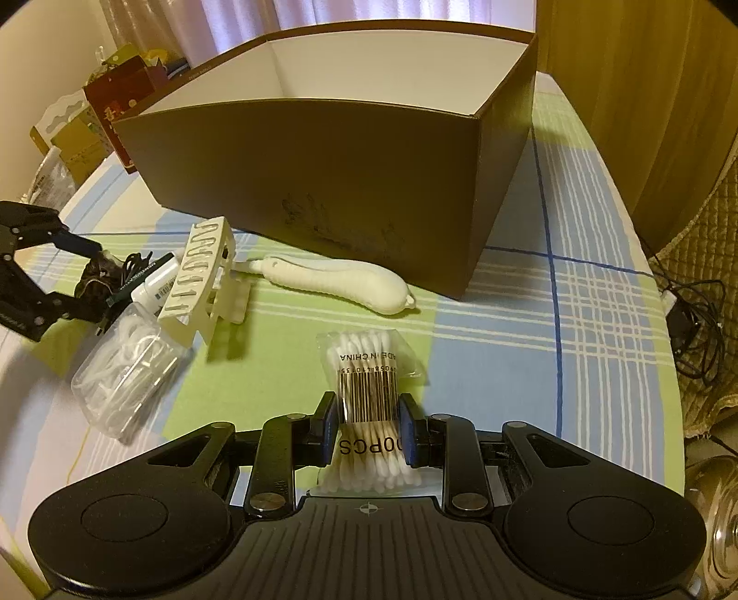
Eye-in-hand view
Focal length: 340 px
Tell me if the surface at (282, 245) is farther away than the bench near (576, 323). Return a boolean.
True

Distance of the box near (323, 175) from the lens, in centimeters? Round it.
Around 17 cm.

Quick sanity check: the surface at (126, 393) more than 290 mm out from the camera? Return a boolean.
False

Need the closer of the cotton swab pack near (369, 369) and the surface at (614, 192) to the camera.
The cotton swab pack near (369, 369), by the look of it.

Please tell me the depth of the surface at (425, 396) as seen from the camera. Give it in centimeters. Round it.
It's roughly 18 cm from the lens.

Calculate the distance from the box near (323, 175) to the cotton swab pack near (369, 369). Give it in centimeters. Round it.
They're about 11 cm apart.

